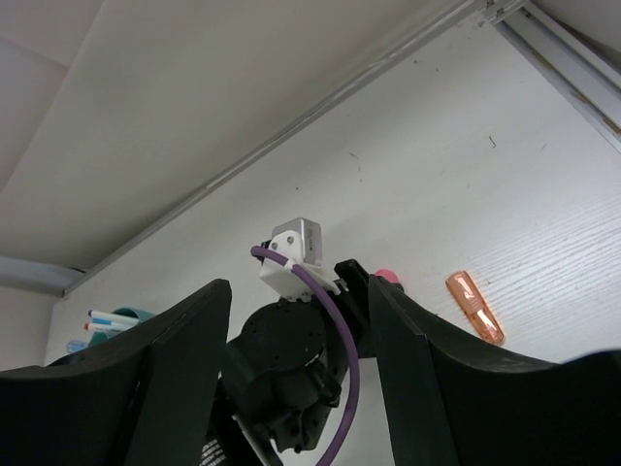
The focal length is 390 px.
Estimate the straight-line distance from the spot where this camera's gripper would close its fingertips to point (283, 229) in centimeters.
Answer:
18.6

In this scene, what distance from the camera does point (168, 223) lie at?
0.803 metres

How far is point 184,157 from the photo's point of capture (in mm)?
723

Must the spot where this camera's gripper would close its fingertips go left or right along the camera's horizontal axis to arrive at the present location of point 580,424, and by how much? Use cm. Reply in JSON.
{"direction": "right", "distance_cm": 3.1}

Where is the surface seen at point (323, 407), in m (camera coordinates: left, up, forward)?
(-0.008, -0.126, 0.282)

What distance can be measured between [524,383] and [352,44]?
0.662m

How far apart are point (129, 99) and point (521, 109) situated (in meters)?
0.557

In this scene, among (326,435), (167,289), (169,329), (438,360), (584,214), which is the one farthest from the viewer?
(167,289)

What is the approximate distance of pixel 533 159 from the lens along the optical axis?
0.441 meters

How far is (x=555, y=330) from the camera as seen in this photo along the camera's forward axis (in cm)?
36.7

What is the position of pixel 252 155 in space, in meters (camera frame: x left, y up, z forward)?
(0.114, 0.152, 0.733)

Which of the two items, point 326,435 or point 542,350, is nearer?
point 542,350

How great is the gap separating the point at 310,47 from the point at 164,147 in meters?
0.311

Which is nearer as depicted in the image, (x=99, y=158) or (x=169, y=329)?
(x=169, y=329)

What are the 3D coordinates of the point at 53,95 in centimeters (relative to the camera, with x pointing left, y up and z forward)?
(37.9, 20.5, 55.5)

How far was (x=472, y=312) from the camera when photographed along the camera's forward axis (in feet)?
1.322

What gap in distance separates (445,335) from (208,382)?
73 mm

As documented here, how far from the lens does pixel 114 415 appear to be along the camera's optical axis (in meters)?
0.064

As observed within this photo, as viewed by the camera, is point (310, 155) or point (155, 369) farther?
point (310, 155)

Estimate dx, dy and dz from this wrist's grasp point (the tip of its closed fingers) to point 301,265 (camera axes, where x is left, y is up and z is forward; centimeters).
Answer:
(0.4, -0.4, 15.4)

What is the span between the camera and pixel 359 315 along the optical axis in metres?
0.335

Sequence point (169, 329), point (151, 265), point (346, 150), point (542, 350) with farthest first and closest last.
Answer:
point (151, 265) → point (346, 150) → point (542, 350) → point (169, 329)

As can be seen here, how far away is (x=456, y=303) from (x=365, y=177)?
0.748ft

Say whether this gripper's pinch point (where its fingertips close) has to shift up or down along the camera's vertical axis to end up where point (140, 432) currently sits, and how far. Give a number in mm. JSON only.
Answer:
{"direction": "down", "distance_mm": 18}

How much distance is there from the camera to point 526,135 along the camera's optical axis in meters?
0.456

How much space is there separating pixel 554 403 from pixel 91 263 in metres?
1.110

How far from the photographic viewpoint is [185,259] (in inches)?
28.41
